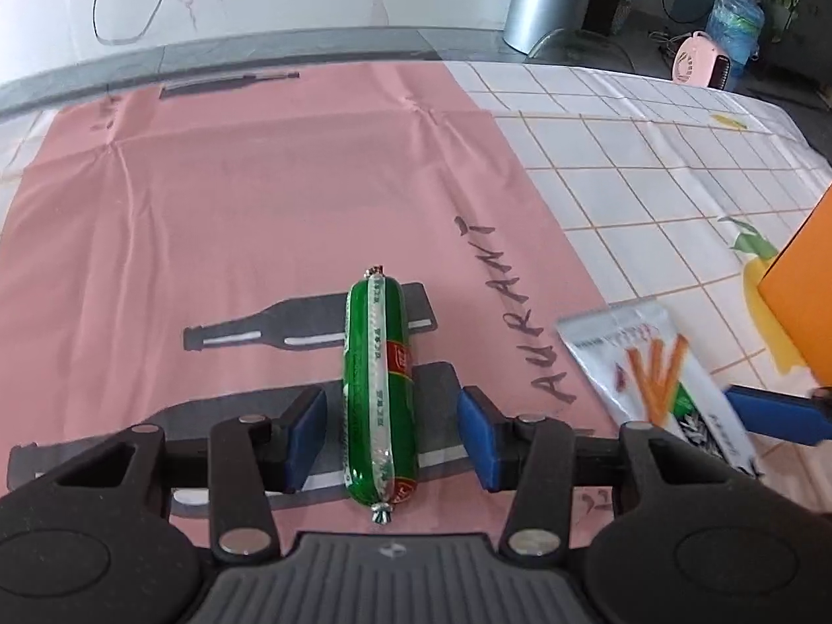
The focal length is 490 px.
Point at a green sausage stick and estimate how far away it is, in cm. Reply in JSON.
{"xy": [380, 461], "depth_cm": 13.8}
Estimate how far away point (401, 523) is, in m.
0.143
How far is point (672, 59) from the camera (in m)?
1.621
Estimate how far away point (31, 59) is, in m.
1.069
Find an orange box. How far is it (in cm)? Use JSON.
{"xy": [817, 273], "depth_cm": 18.7}
